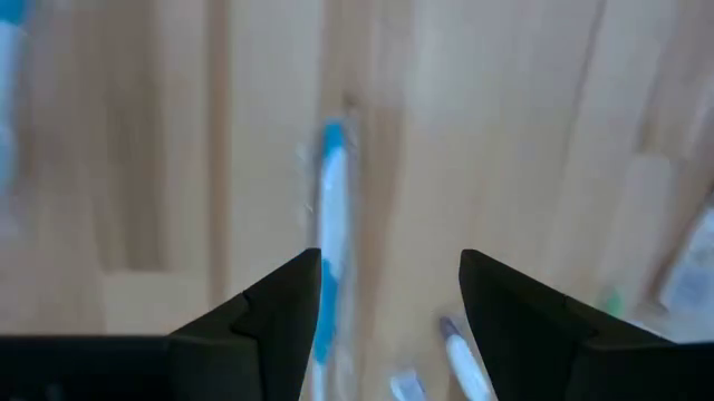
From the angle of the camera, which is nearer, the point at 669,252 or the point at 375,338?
the point at 375,338

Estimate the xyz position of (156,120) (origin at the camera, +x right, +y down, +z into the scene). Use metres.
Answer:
(-0.077, -0.031, 0.138)

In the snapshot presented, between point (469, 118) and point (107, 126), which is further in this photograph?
point (469, 118)

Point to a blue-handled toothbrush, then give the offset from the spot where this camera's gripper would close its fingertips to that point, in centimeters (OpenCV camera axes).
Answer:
[330,212], offset (-2.2, -1.4, 4.9)

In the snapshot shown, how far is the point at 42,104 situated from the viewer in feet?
0.420

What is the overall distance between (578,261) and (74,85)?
0.258 meters

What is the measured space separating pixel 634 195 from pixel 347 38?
18.5 cm

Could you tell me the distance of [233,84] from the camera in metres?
0.141

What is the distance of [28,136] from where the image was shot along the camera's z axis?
13.0cm

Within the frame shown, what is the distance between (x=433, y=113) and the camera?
164 millimetres

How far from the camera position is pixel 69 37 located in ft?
0.408

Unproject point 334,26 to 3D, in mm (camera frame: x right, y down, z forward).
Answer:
(-9, -70, 143)

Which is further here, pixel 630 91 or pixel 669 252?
pixel 669 252

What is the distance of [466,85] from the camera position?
0.536ft

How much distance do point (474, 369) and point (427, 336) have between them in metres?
0.035

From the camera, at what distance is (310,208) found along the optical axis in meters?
0.163

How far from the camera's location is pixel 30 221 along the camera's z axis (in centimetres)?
13.8

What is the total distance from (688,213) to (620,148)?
0.076 m
